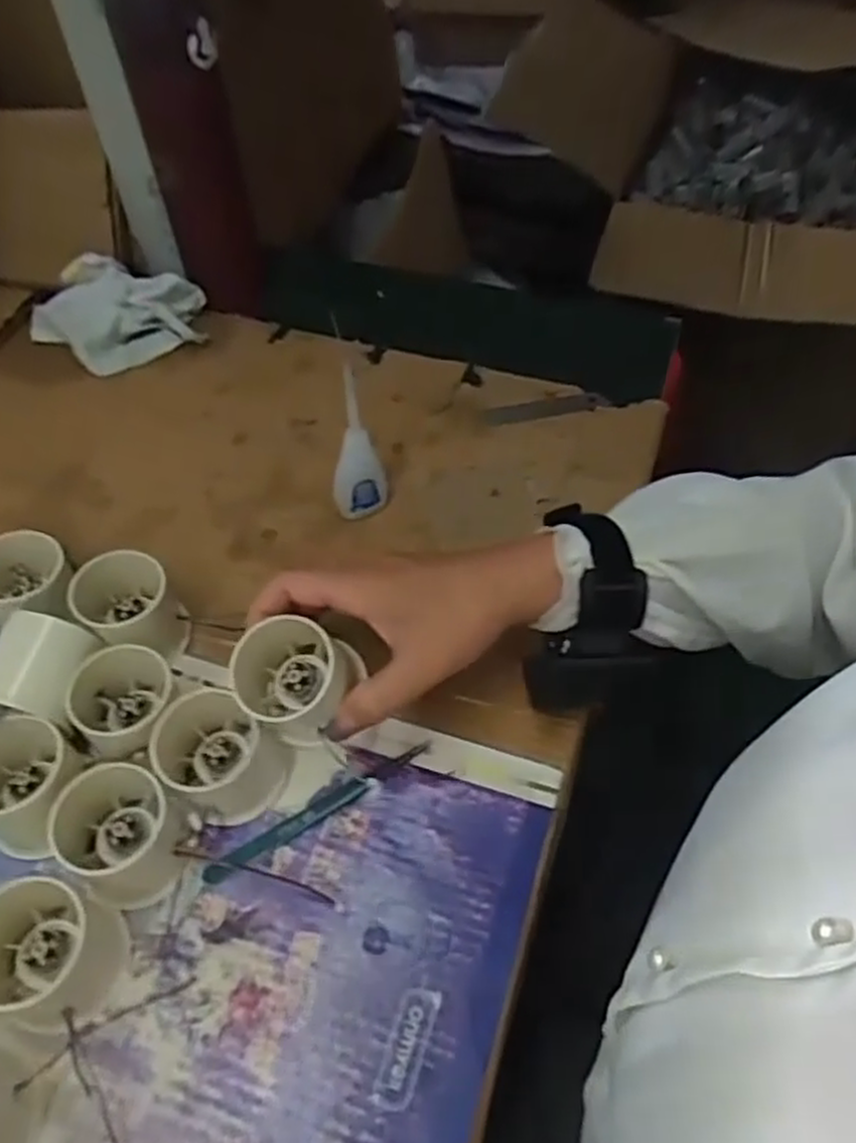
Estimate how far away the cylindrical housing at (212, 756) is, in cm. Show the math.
Opposite edges: (166, 708), (273, 806)
True size ≈ 7.3 cm
Size in pixels = sqrt((273 - 166)^2 + (806 - 708)^2) = 145 px
Focal length ≈ 790 px
Depth = focal length * true size / size in pixels = 790 * 7.3 / 145 = 39.8 cm
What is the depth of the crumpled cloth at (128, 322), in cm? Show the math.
Opposite edges: (30, 336), (206, 336)
True size ≈ 13.9 cm
Size in pixels = 206 - 30 = 176 px
Depth = focal length * true size / size in pixels = 790 * 13.9 / 176 = 62.4 cm
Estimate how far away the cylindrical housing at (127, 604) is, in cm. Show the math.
Opposite edges: (69, 609), (185, 609)
True size ≈ 6.6 cm
Size in pixels = 185 - 69 = 116 px
Depth = focal length * true size / size in pixels = 790 * 6.6 / 116 = 44.9 cm
